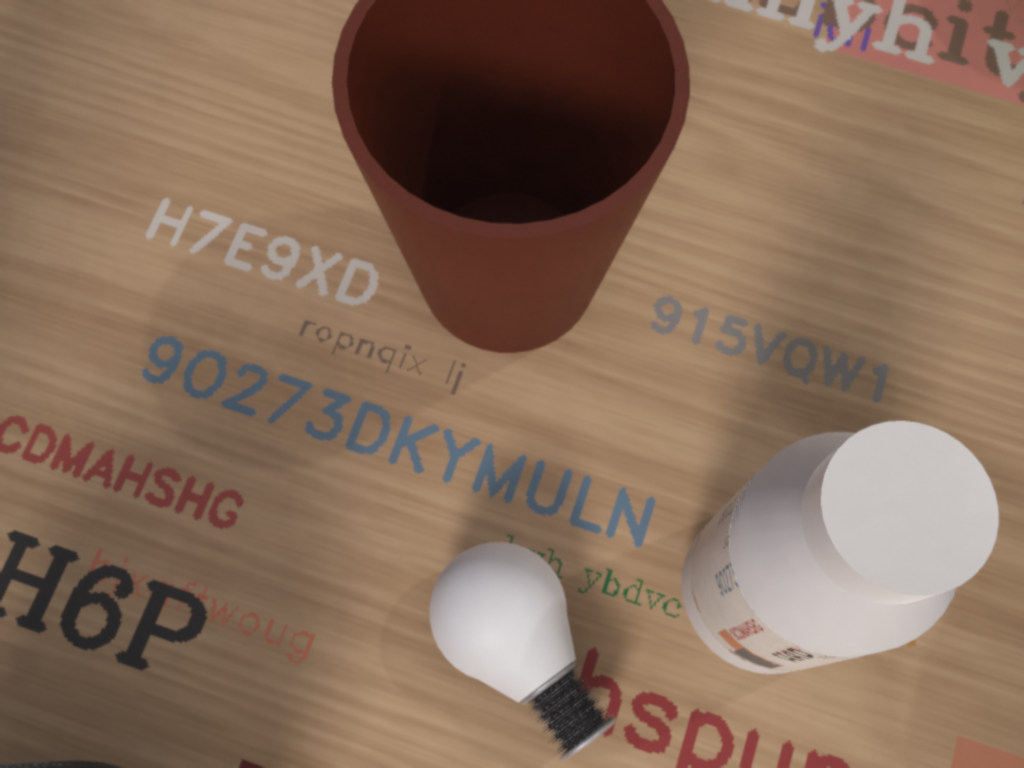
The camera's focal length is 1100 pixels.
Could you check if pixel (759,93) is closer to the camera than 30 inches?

Yes

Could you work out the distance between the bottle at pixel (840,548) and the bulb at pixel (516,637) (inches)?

3.7 inches

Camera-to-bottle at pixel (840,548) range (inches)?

7.3 inches

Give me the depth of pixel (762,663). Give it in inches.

10.2 inches

